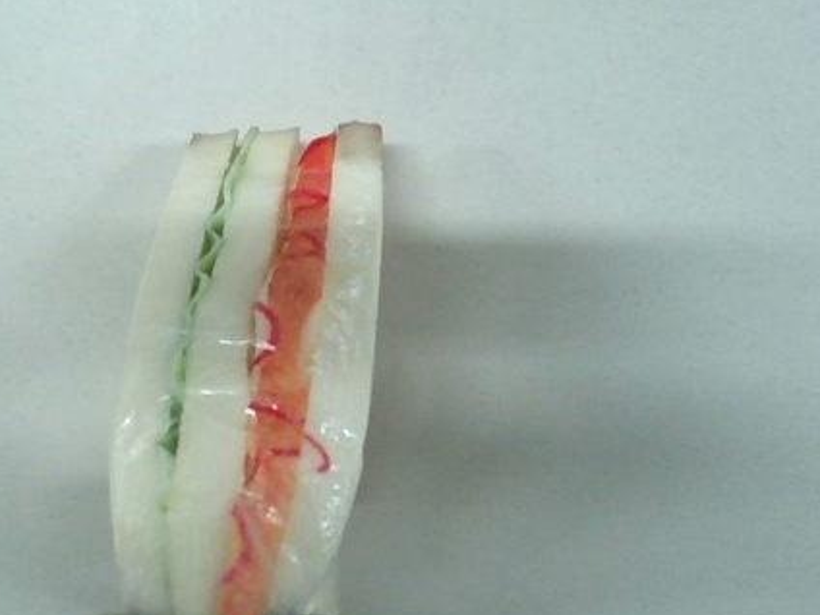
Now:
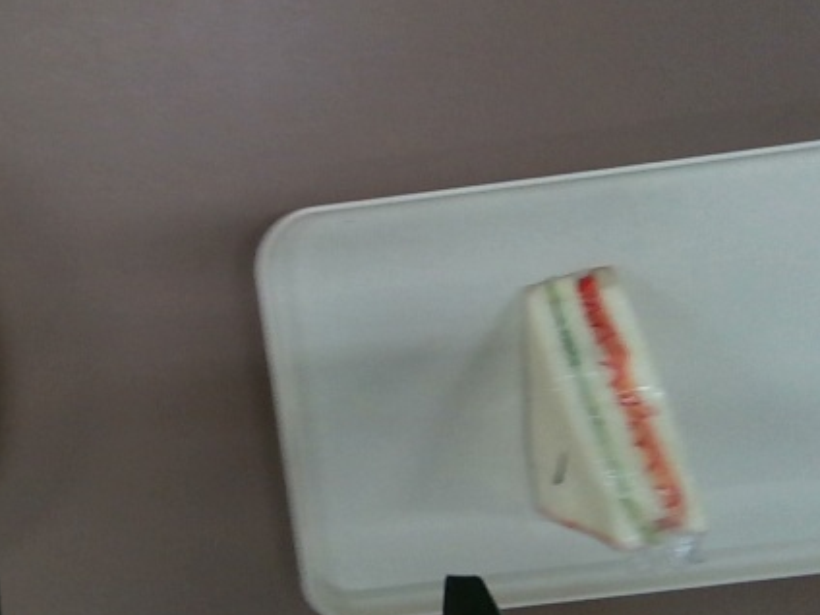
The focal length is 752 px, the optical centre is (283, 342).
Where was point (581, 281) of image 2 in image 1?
[312, 142]
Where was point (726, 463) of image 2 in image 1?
[588, 549]
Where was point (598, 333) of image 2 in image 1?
[295, 228]
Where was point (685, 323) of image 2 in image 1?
[529, 265]
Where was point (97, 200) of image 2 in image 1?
out of view
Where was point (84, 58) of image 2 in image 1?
out of view
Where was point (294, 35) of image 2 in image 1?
out of view
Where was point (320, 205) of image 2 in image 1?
out of view
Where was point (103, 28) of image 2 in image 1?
out of view
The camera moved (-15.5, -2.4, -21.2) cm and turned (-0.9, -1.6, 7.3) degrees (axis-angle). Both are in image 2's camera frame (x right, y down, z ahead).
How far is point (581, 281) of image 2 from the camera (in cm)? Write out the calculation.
Match in image 1: (312, 142)
Lens distortion: small
Corrected for the turn = (312, 142) rotated by (0.9, 1.6, -7.3) degrees = (307, 126)
Parallax in x = 307 - 581 = -274 px
Pixels from centre = 307 - 283 = 24 px
Depth = (focal length * move right - pixels from centre * move ahead) / parallax = (752 * (-15.5) - 24 * (-21.2)) / (-274) = (-11656 - (-508.8)) / (-274) = -11147.2 / (-274) = 40.7 cm
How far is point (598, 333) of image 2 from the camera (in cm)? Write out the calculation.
Match in image 1: (295, 228)
Lens distortion: small
Corrected for the turn = (295, 228) rotated by (0.9, 1.6, -7.3) degrees = (301, 214)
Parallax in x = 301 - 598 = -297 px
Pixels from centre = 301 - 283 = 18 px
Depth = (focal length * move right - pixels from centre * move ahead) / parallax = (752 * (-15.5) - 18 * (-21.2)) / (-297) = (-11656 - (-381.6)) / (-297) = -11274.4 / (-297) = 38.0 cm
